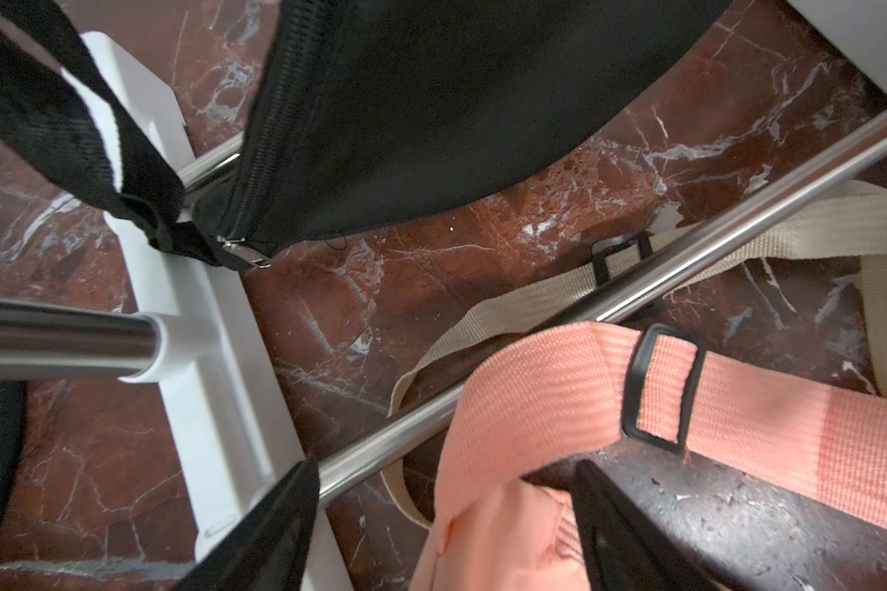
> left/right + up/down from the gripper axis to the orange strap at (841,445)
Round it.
Right by 6 inches; down by 1 inch.
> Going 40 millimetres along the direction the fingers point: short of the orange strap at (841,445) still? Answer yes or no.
No.
